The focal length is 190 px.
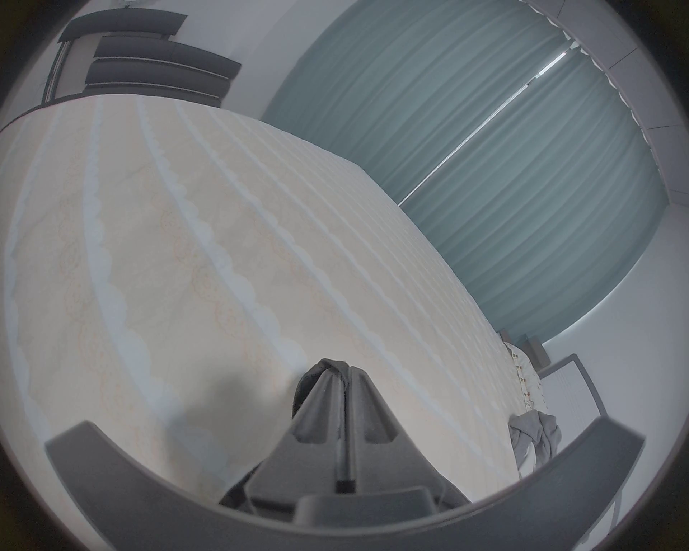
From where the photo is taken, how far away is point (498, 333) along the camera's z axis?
122.8 centimetres

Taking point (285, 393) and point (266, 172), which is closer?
point (285, 393)

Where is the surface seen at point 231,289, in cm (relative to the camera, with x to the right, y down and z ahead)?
(-7.7, 1.0, 11.5)

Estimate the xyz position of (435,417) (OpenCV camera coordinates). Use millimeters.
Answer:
(104, 161, 164)

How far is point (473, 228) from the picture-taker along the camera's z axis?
1098 mm

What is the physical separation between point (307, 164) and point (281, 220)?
11.36 inches

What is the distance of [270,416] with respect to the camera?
0.084 metres

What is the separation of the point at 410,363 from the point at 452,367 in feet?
0.427

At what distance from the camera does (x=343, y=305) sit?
7.20 inches

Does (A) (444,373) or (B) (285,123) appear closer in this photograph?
(A) (444,373)

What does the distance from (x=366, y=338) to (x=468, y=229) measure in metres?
1.315

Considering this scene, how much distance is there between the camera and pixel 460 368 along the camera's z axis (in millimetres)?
278

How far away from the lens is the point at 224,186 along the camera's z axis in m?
0.168

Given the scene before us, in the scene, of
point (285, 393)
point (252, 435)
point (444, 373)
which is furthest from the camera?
point (444, 373)

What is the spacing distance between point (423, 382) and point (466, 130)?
4.840 feet

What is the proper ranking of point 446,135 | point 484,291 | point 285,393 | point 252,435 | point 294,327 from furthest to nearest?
1. point 484,291
2. point 446,135
3. point 294,327
4. point 285,393
5. point 252,435

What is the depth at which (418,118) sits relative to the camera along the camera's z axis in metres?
0.994

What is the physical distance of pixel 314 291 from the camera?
0.550 ft

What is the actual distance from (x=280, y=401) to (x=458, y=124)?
5.126 ft

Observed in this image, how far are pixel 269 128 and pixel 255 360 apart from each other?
0.576m

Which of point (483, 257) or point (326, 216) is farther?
point (483, 257)

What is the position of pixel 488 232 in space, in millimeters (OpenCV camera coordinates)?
(992, -295, 1058)

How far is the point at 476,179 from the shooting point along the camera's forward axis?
984mm
